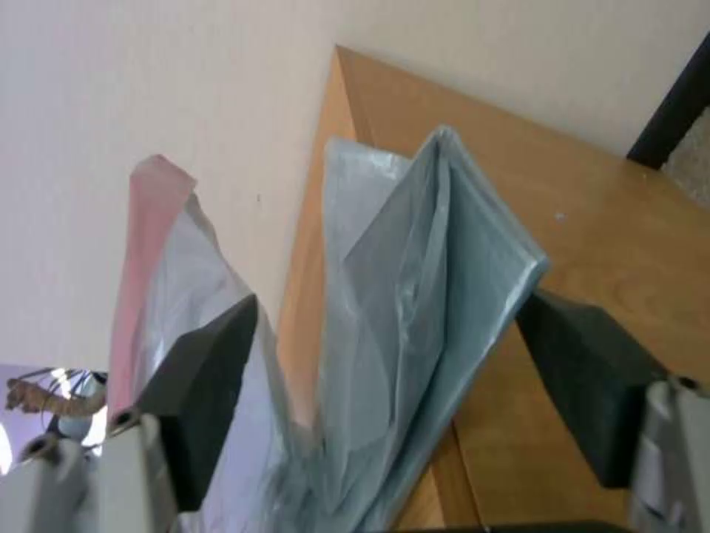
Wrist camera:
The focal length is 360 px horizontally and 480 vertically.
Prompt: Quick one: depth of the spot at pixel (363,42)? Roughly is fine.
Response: 36 cm

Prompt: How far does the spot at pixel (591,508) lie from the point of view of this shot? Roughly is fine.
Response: 13 cm

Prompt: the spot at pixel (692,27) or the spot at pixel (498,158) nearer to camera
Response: the spot at pixel (498,158)

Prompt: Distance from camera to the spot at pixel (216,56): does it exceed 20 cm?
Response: yes

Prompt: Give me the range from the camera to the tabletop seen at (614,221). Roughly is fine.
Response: 31 cm

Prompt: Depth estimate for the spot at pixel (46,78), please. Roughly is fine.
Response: 32 cm

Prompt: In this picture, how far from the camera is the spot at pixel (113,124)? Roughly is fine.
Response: 35 cm

